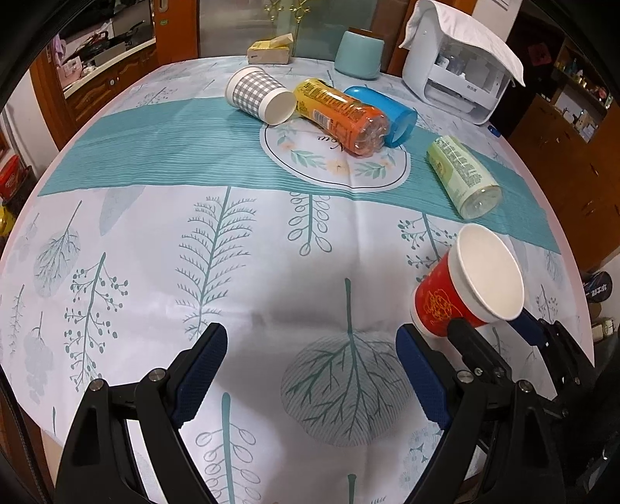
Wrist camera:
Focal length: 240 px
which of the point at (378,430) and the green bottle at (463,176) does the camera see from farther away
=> The green bottle at (463,176).
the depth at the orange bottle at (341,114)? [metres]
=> 0.230 metres.
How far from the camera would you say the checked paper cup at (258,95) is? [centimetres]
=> 23.3 centimetres.
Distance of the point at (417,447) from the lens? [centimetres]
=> 12.8 centimetres.
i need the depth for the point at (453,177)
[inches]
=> 9.0 inches.
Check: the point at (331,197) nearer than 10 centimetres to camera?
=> No.
